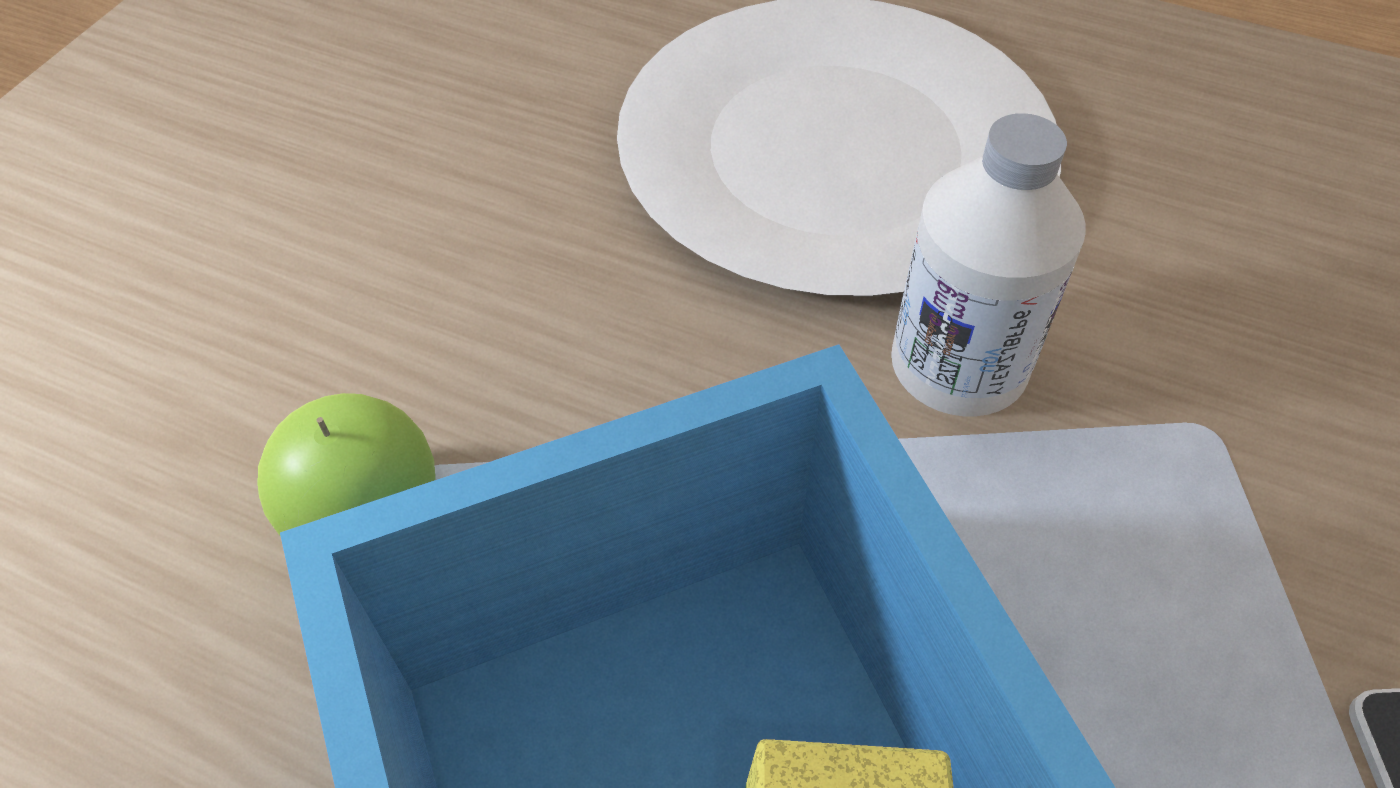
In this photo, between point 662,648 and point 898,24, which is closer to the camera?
point 662,648

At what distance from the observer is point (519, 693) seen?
0.45 m

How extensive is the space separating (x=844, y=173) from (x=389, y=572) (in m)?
0.36

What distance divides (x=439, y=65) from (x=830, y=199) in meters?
0.26

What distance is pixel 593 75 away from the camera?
0.68 m

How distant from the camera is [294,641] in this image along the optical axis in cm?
46.2

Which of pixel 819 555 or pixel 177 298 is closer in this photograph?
pixel 819 555

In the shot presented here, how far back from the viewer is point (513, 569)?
40.4 centimetres

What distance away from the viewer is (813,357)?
0.40m

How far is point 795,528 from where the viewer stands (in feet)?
1.54

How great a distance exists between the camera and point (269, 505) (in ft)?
1.46

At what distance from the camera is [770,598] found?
46.9 cm

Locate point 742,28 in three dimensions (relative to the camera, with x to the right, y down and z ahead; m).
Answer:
(0.026, -0.225, 0.682)

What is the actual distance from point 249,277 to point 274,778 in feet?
0.88

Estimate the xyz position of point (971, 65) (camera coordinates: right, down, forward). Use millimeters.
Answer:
(162, -196, 662)

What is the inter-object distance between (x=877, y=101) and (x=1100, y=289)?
0.580ft

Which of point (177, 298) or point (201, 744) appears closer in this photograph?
point (201, 744)
